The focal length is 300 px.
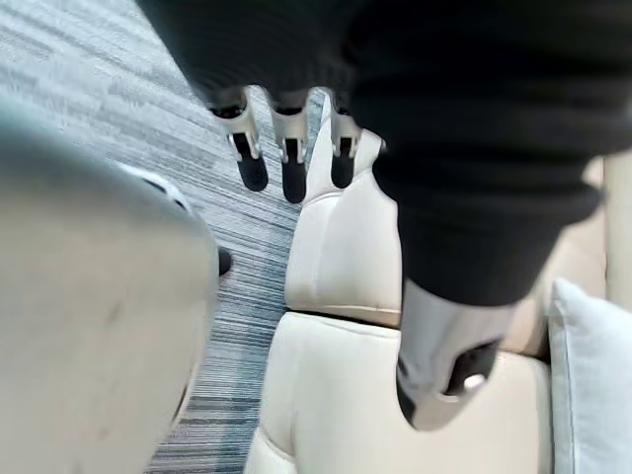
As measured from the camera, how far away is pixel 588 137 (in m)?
0.048

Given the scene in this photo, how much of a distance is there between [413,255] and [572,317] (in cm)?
49.8

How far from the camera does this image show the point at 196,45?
6.7cm

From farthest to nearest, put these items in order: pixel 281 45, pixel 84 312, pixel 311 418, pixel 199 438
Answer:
pixel 199 438, pixel 311 418, pixel 84 312, pixel 281 45

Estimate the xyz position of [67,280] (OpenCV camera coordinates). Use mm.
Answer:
(-70, 10, 82)

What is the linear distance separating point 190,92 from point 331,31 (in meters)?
0.705

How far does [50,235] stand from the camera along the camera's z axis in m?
0.077

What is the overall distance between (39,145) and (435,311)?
0.108 meters

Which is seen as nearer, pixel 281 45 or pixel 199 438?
pixel 281 45

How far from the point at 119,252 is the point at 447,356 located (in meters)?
0.105

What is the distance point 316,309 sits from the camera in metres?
0.437

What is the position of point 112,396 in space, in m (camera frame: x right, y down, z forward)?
(-0.072, 0.051, 0.101)

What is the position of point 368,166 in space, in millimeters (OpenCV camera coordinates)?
(61, -110, 418)

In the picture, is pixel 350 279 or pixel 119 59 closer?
pixel 350 279

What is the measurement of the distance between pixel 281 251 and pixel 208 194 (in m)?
0.198

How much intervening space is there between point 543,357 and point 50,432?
58.6 centimetres

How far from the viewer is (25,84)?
1.639 feet

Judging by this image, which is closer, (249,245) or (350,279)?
(350,279)

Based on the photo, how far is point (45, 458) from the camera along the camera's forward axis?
0.076 metres

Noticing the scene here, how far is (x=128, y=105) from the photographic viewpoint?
0.577 metres

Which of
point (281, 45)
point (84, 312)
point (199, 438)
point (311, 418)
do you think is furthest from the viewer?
point (199, 438)

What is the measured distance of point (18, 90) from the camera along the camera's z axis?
0.493 meters

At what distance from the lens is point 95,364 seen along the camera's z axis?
93mm
